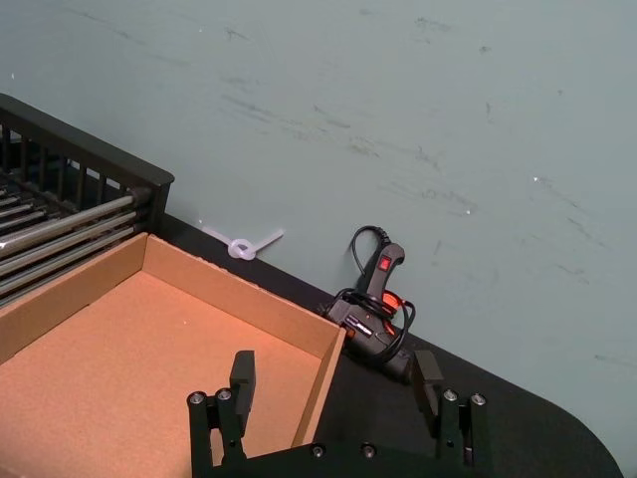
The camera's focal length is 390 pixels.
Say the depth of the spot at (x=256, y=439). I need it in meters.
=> 0.262 m
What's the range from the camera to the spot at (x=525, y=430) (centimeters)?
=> 36.2 cm
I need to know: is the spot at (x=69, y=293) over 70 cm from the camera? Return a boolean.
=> false
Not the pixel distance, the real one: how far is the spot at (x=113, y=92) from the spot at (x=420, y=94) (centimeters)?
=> 33.4 cm
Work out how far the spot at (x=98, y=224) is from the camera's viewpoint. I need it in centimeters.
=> 30.1 cm
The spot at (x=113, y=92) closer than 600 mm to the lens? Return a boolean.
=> true
